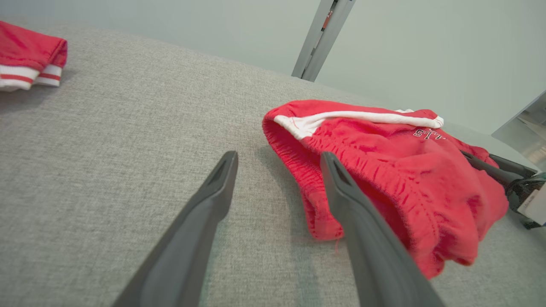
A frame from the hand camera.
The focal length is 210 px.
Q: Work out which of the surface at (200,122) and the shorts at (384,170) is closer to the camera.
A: Looks like the shorts at (384,170).
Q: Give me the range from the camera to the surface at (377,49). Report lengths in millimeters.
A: Estimated at 576 millimeters.
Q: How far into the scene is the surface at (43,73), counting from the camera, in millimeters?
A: It's roughly 136 millimeters from the lens.
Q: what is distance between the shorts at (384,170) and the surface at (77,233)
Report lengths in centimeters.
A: 15 centimeters
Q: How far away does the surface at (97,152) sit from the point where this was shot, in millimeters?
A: 122 millimeters.
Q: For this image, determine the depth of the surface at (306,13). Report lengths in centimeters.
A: About 50 centimeters from the camera.
